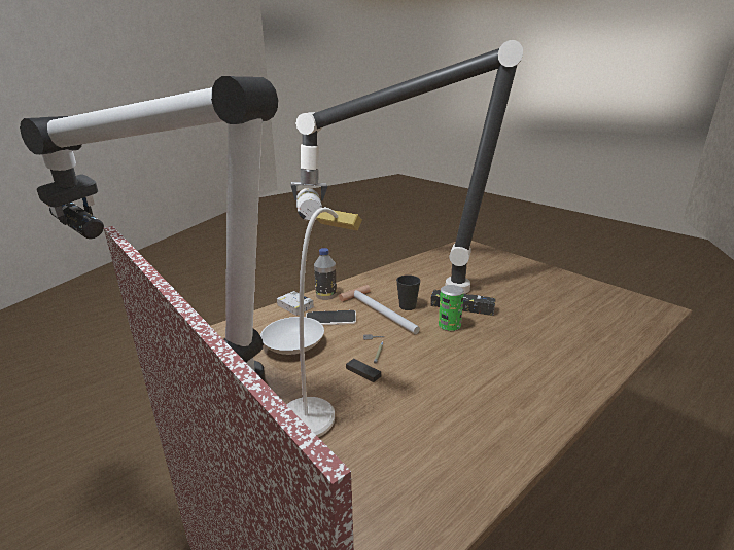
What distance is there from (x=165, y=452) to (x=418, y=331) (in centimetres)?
83.3

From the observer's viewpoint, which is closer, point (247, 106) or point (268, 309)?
point (247, 106)

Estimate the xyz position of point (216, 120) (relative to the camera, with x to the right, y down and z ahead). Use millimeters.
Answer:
(-264, -271, 749)

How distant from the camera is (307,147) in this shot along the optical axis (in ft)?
4.592

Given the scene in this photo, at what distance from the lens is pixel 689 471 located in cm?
167.8

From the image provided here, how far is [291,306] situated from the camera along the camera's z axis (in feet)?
4.323

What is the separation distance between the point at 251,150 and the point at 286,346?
581mm

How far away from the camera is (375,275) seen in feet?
5.201

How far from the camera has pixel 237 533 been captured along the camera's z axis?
75.7 centimetres

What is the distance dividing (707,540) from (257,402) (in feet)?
5.843

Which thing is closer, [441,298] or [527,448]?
[527,448]

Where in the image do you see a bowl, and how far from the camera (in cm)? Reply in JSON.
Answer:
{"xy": [289, 335], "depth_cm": 120.5}

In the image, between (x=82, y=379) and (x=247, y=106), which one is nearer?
(x=247, y=106)

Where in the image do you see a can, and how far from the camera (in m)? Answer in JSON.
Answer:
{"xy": [81, 221], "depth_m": 1.042}

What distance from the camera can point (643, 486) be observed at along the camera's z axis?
5.318 feet

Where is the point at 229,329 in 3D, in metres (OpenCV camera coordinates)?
(-0.298, 0.118, 0.933)

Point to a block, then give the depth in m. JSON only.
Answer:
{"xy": [363, 370], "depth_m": 1.036}

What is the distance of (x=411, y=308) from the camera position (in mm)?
1332

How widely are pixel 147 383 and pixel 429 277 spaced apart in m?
0.954

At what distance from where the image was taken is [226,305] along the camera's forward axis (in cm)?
91.1
